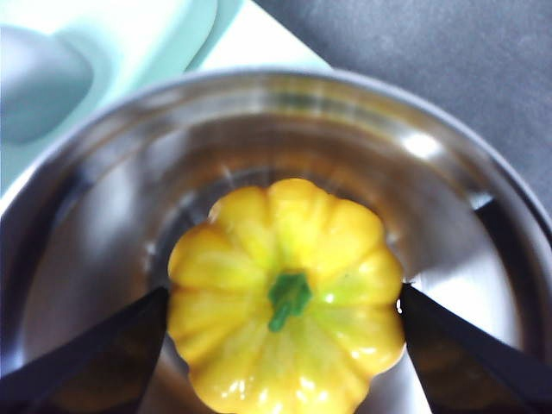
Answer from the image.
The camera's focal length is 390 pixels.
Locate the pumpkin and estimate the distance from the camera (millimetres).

285,250, 108 mm

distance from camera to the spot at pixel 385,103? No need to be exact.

I'd say 101 mm.

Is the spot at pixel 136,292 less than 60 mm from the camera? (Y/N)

N

